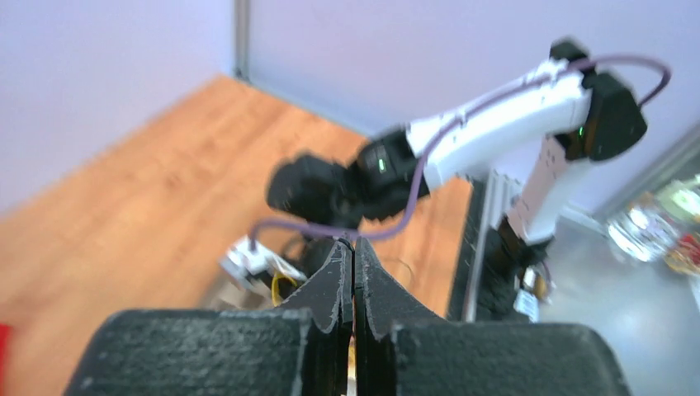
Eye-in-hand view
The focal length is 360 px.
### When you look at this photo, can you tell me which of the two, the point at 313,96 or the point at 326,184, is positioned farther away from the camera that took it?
The point at 313,96, it's more distant.

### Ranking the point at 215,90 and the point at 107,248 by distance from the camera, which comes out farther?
The point at 215,90, by depth.

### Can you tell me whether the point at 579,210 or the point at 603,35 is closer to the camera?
The point at 603,35 is nearer.

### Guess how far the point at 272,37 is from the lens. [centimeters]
It's about 90.1 centimetres away.

